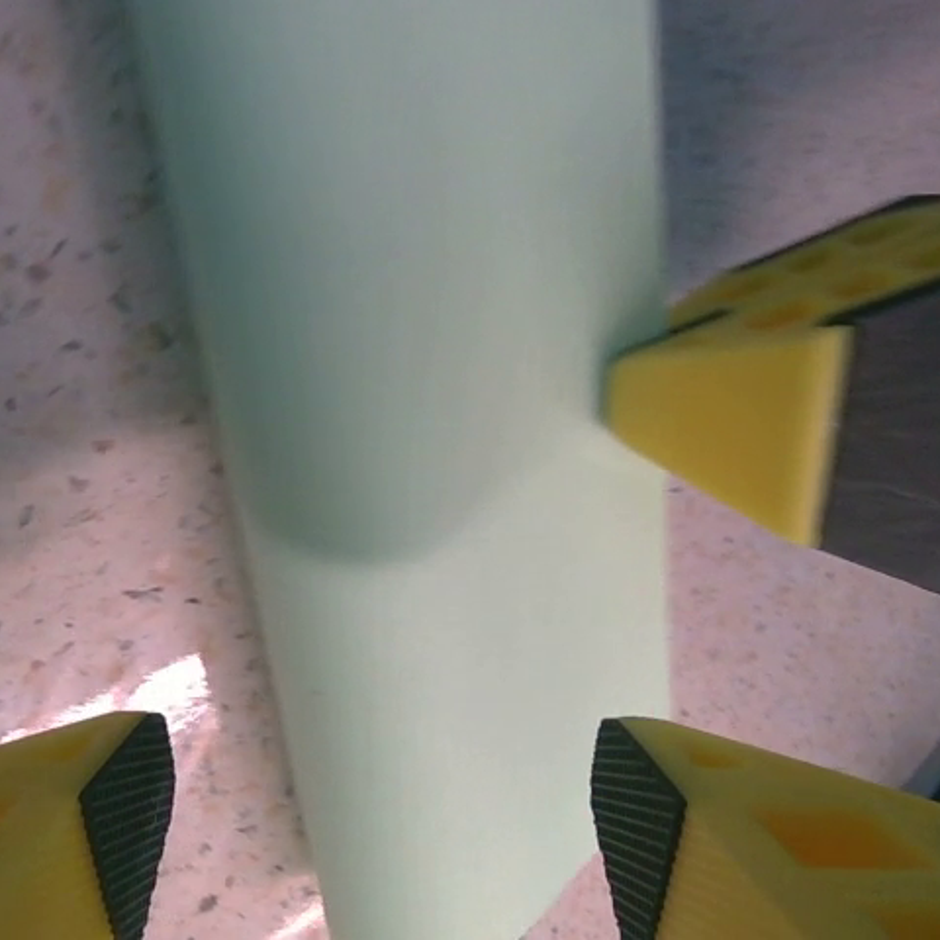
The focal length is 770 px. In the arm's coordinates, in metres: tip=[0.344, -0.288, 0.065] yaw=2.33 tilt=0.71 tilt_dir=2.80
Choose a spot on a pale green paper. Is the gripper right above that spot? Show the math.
Pale green paper: pixel (414, 185)
Going straight down, the gripper lands at: (195, 617)
Offset right in the picture ~ 0.021 m
Offset up in the picture ~ 0.071 m
Picture right, in the arm's axes = (cos(yaw), sin(yaw)) = (cos(2.33), sin(2.33)) = (-0.688, 0.725)
Picture up, in the arm's axes = (-sin(yaw), cos(yaw)) = (-0.725, -0.688)
Move = offset right * picture right + offset up * picture up = 0.021 * (-0.688, 0.725) + 0.071 * (-0.725, -0.688) = (-0.066, -0.034) m
New position = tip + move = (0.344, -0.288) + (-0.066, -0.034) = (0.278, -0.322) m
Length of the move = sqrt((-0.066)**2 + (-0.034)**2) = 0.074 m
Lined up (within 0.02 m)? 0.074 >= 0.02, so no
